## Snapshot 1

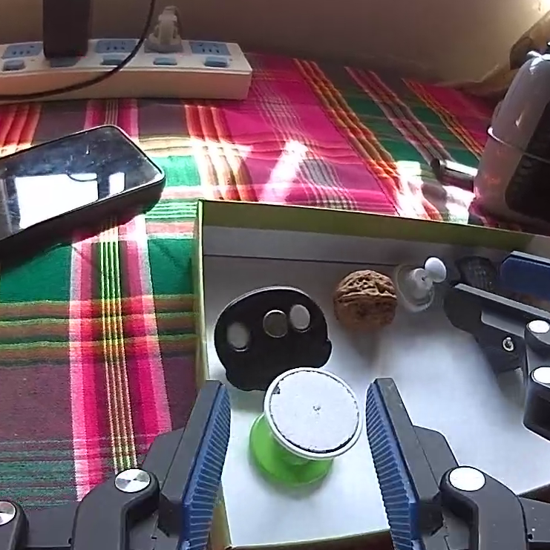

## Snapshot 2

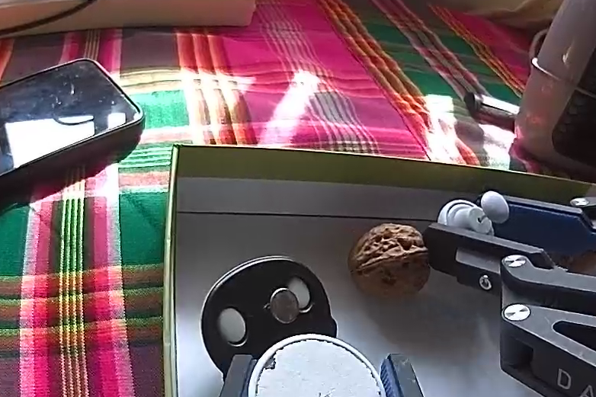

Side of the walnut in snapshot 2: right.
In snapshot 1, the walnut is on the right.
